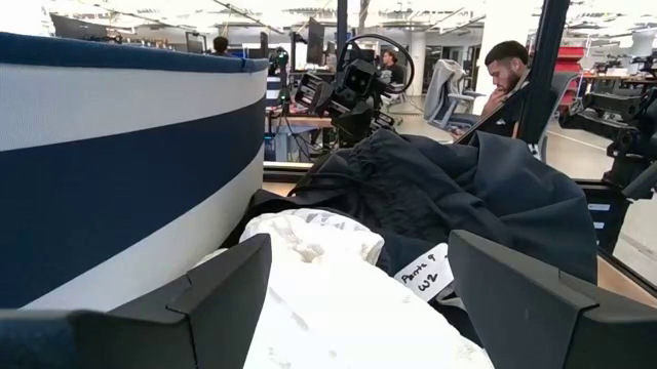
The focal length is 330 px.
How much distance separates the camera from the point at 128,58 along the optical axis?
158 millimetres

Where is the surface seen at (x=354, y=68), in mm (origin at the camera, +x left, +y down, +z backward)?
(-40, -203, -566)

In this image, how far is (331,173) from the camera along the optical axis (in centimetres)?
40.3

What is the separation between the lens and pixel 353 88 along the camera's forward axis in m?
0.580

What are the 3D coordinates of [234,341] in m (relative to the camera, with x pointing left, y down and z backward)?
(0.022, 0.036, -0.077)

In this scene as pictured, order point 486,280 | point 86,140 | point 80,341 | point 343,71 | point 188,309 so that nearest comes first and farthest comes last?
point 80,341, point 188,309, point 486,280, point 86,140, point 343,71

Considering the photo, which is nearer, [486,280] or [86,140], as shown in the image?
[486,280]

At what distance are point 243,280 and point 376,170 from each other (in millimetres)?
331

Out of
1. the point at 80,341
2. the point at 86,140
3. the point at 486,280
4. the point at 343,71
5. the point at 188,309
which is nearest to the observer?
the point at 80,341

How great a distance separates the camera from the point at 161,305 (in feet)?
0.201

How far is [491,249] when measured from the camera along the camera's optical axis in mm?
87

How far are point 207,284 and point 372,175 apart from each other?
34.0cm

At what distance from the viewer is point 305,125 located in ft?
6.723

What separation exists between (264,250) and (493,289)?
0.204ft

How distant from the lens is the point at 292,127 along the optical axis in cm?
208.2

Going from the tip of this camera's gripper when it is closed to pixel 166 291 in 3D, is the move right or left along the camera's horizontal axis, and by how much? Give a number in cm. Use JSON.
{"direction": "left", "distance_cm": 4.4}

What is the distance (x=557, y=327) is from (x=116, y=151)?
181 mm

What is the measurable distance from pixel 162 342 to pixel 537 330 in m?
0.071

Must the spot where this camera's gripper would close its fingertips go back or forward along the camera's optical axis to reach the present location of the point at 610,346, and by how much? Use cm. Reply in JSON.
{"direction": "back", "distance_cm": 5.8}

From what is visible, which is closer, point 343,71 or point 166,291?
point 166,291

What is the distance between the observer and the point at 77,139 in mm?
140

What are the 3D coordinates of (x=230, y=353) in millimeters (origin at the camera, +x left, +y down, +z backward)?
(23, 38, -75)

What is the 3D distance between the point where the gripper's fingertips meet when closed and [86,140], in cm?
12.8

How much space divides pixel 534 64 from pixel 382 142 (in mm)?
445

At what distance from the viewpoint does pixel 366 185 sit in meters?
0.394

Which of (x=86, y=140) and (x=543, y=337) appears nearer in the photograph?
(x=543, y=337)

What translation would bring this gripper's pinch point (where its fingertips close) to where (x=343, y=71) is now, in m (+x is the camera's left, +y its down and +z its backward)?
(-0.012, -0.224, -0.477)
